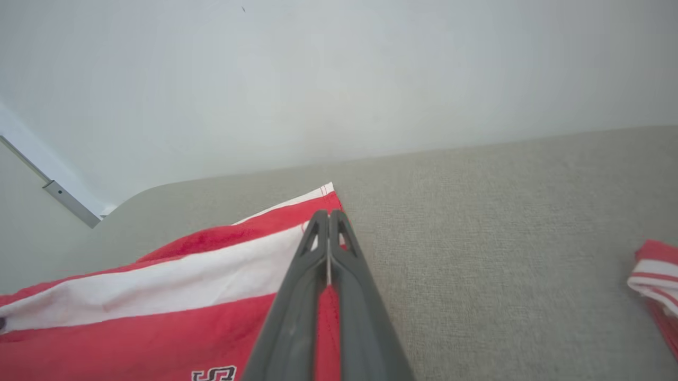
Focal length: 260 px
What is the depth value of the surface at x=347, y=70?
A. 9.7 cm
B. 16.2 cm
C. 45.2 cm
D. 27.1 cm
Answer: C. 45.2 cm
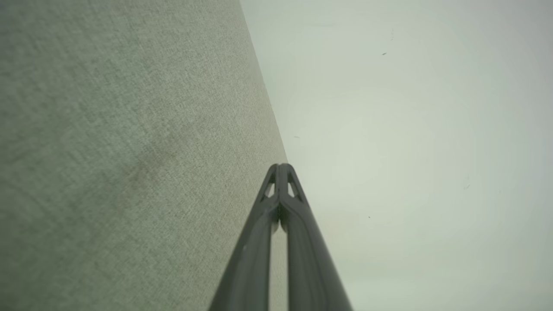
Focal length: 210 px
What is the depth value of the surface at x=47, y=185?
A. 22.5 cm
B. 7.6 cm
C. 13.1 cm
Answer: B. 7.6 cm
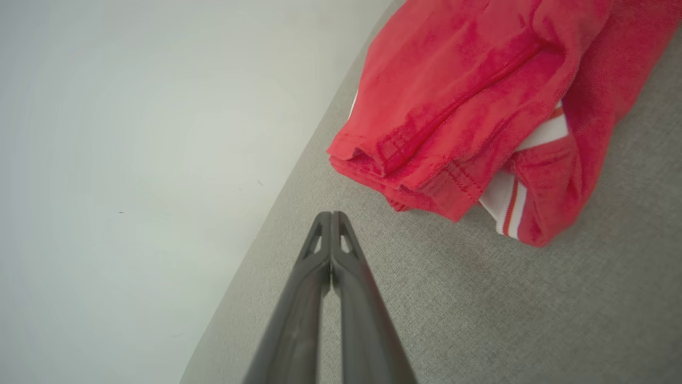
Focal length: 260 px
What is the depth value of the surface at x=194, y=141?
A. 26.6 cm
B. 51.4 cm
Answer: B. 51.4 cm
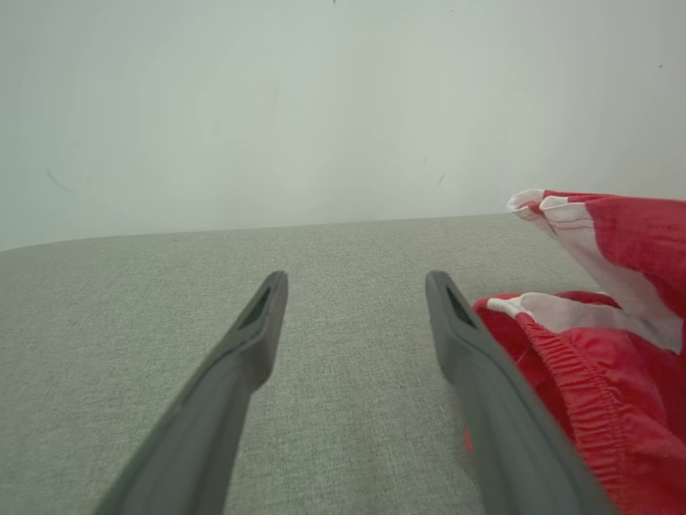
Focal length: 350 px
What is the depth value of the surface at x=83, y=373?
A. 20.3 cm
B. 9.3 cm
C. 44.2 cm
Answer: A. 20.3 cm
